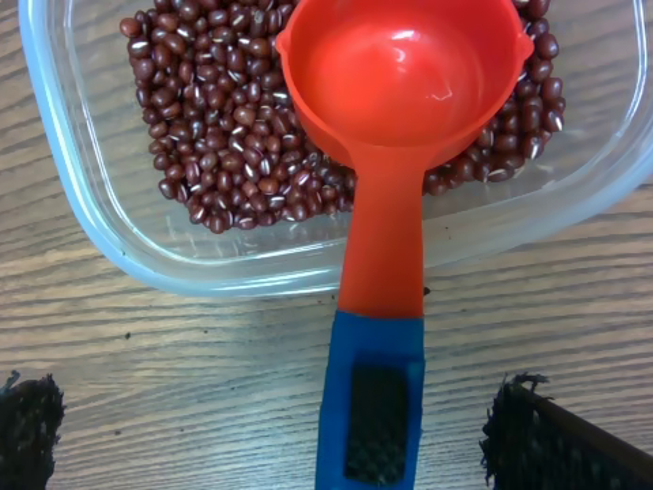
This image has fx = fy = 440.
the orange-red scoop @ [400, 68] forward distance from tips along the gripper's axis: 0.077 m
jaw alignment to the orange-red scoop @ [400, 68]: Right by 0.038 m / up by 0.063 m
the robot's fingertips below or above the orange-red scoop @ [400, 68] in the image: Below
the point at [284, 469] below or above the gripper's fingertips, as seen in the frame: Below
